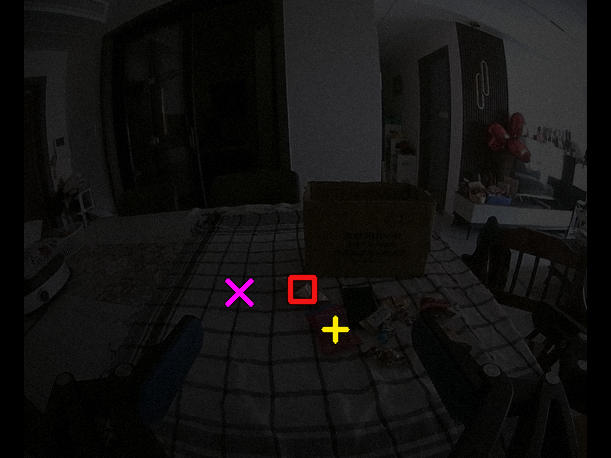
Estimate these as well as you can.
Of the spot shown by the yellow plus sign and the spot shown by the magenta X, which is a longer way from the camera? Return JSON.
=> {"value": "spot shown by the magenta X"}
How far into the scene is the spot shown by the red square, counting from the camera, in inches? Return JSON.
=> {"value_in": 15.2}
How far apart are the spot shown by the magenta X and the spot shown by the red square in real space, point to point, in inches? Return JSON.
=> {"value_in": 5.0}
